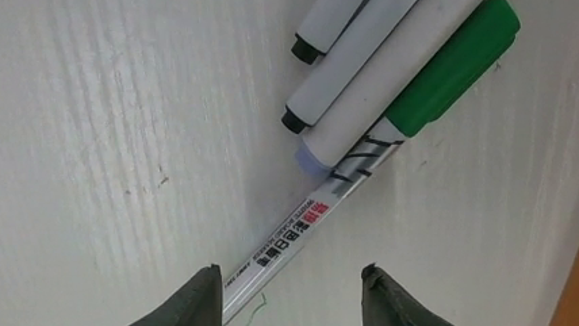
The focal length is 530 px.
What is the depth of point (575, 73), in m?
0.152
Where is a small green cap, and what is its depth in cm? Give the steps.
Position in the image: (483, 37)
Edges: (400, 131), (511, 7)
Span in the image = sqrt((511 - 400)^2 + (131 - 7)^2) = 166 px
Real span: about 4.2 cm
Distance from the camera = focal length * real span / span in the image = 530 * 4.2 / 166 = 13.4 cm
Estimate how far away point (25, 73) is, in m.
0.150
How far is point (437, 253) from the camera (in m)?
0.180
